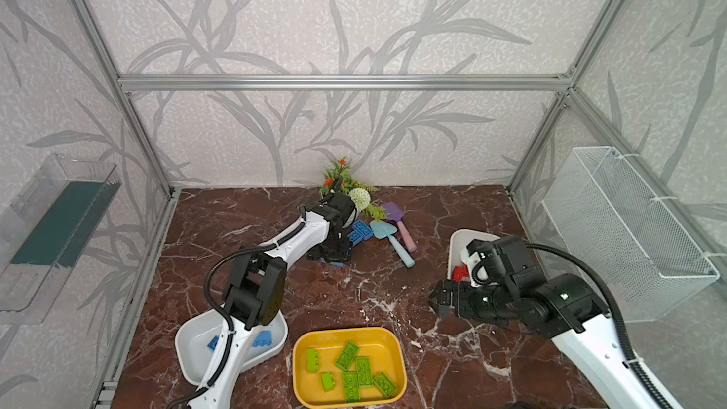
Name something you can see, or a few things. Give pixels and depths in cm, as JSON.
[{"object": "green lego", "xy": [346, 356], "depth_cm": 85.2}, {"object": "green lego pair", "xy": [362, 377], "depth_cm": 81.9}, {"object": "green lego row", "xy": [328, 381], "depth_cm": 81.0}, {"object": "purple pink toy shovel", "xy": [395, 211], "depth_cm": 116.2}, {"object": "teal toy shovel", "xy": [381, 230], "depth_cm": 109.0}, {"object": "yellow tray", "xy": [333, 367], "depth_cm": 84.6}]
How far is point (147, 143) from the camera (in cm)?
109.3
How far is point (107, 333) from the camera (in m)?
0.946
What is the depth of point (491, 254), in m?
0.556
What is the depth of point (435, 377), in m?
0.845
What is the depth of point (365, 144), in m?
1.147
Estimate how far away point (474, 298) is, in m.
0.624
